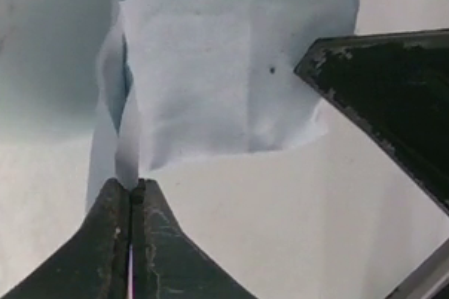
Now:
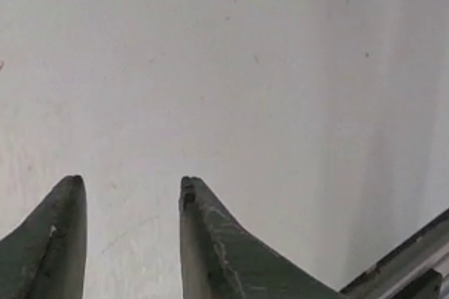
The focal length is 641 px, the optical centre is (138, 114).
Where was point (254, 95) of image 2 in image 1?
[244, 163]
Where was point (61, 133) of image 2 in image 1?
out of view
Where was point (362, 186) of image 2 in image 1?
[375, 222]
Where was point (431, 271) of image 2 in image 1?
out of view
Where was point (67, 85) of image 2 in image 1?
out of view
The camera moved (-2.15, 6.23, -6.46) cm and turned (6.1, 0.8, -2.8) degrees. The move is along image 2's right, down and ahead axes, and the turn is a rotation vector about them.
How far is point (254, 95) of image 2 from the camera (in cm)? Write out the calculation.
Match in image 1: (244, 163)
Lens distortion: small
Without the rotation = (244, 163) rotated by (-6.1, -0.8, 2.8) degrees = (232, 237)
Disparity in y = 237 - 95 = 142 px
Pixels from centre = 237 - 114 = 123 px
Depth = (focal length × move down - pixels from centre × move ahead) / disparity = (641 × 6.23 - 123 × (-6.46)) / 142 = (3993.43 - (-794.58)) / 142 = 4788.01 / 142 = 33.7 cm
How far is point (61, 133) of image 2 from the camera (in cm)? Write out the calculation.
Match in image 1: out of view, so can't triangulate
Depth by eye ≈ 26.5 cm
